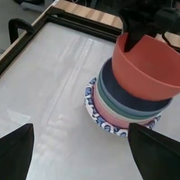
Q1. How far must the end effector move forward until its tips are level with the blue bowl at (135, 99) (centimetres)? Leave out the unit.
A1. 22.1

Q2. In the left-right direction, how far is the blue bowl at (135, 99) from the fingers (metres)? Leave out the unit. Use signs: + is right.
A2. +0.122

